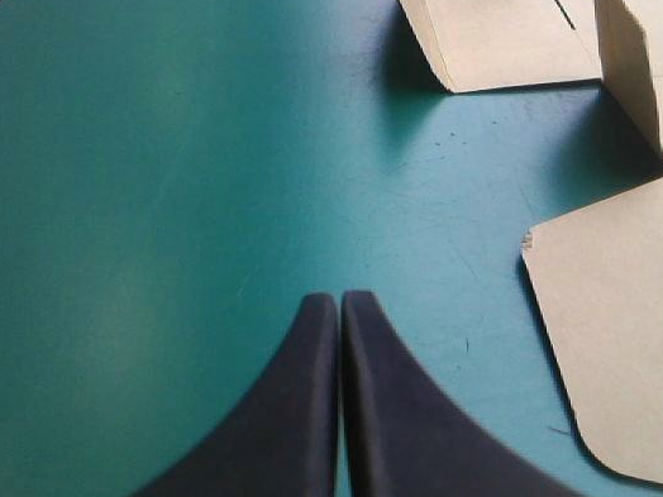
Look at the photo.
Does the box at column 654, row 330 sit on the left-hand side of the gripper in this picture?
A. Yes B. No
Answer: B
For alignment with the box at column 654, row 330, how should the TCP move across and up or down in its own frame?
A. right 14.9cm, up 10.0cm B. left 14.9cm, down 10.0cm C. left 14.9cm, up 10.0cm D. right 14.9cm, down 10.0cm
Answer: D
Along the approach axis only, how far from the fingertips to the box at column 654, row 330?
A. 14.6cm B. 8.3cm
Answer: A
